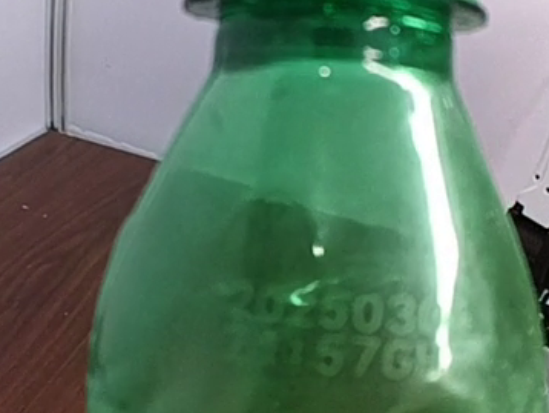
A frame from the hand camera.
Between the spot at pixel (537, 221) and the spot at pixel (167, 171), which is nearer the lens?
(a) the spot at pixel (537, 221) (b) the spot at pixel (167, 171)
Answer: (b) the spot at pixel (167, 171)
Between the spot at pixel (94, 166) and the spot at pixel (416, 6), which is nearer the lens?
(a) the spot at pixel (94, 166) (b) the spot at pixel (416, 6)
Answer: (b) the spot at pixel (416, 6)
Between the spot at pixel (80, 283) and the spot at pixel (408, 51), which is nearer the lens?
(a) the spot at pixel (408, 51) (b) the spot at pixel (80, 283)
Answer: (a) the spot at pixel (408, 51)
Does the spot at pixel (226, 379) fall at a range of less than 5 in from the camera?
(a) Yes (b) No
Answer: (a) Yes
Please determine how far apart the spot at pixel (167, 171) and the spot at pixel (94, 166) are.
(a) 11.6 in (b) 28.9 in (c) 18.3 in
Answer: (b) 28.9 in
what's the real distance the spot at pixel (226, 379) to the spot at pixel (408, 51)
(a) 1.7 in (b) 3.7 in
Answer: (a) 1.7 in
